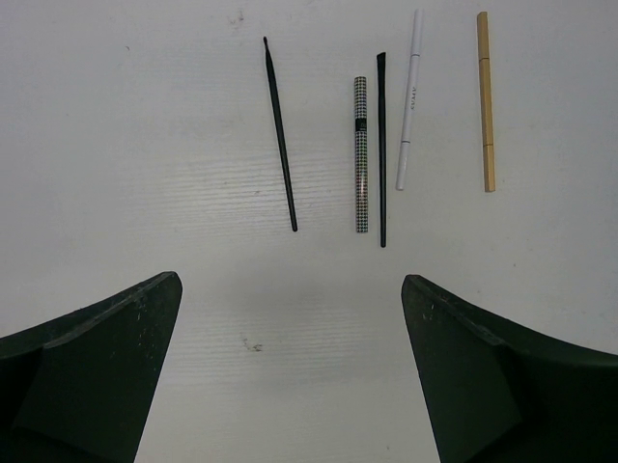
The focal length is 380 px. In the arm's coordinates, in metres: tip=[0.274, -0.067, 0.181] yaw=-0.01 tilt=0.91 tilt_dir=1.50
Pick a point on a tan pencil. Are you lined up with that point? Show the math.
Tan pencil: at (481, 19)
Spot straight below the gripper: (283, 262)
Offset right in the image ≈ 0.166 m
Offset up in the image ≈ 0.205 m
Image right, in the arm's axes = (cos(yaw), sin(yaw)) = (cos(-0.01), sin(-0.01)) = (1.000, -0.010)
Image up, in the arm's axes = (-sin(yaw), cos(yaw)) = (0.010, 1.000)
Move = offset right × image right + offset up × image up = 0.166 × (1.000, -0.010) + 0.205 × (0.010, 1.000) = (0.168, 0.203) m
Goal = tip + move = (0.274, -0.067) + (0.168, 0.203) = (0.442, 0.136) m
Distance to move = √(0.168² + 0.203²) = 0.264 m
Lined up (within 0.02 m)? 0.264 ≥ 0.02, so no
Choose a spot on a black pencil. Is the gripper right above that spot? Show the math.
Black pencil: at (268, 60)
Spot straight below the gripper: (283, 262)
Offset right in the image ≈ -0.013 m
Offset up in the image ≈ 0.166 m
Image right, in the arm's axes = (cos(yaw), sin(yaw)) = (cos(-0.01), sin(-0.01)) = (1.000, -0.010)
Image up, in the arm's axes = (-sin(yaw), cos(yaw)) = (0.010, 1.000)
Move = offset right × image right + offset up × image up = -0.013 × (1.000, -0.010) + 0.166 × (0.010, 1.000) = (-0.011, 0.166) m
Goal = tip + move = (0.274, -0.067) + (-0.011, 0.166) = (0.263, 0.099) m
Distance to move = √((-0.011)² + 0.166²) = 0.166 m
Lined up (within 0.02 m)? 0.166 ≥ 0.02, so no
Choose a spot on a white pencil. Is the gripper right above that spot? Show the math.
White pencil: at (415, 55)
Spot straight below the gripper: (283, 262)
Offset right in the image ≈ 0.110 m
Offset up in the image ≈ 0.173 m
Image right, in the arm's axes = (cos(yaw), sin(yaw)) = (cos(-0.01), sin(-0.01)) = (1.000, -0.010)
Image up, in the arm's axes = (-sin(yaw), cos(yaw)) = (0.010, 1.000)
Move = offset right × image right + offset up × image up = 0.110 × (1.000, -0.010) + 0.173 × (0.010, 1.000) = (0.112, 0.172) m
Goal = tip + move = (0.274, -0.067) + (0.112, 0.172) = (0.386, 0.105) m
Distance to move = √(0.112² + 0.172²) = 0.205 m
Lined up (within 0.02 m)? 0.205 ≥ 0.02, so no
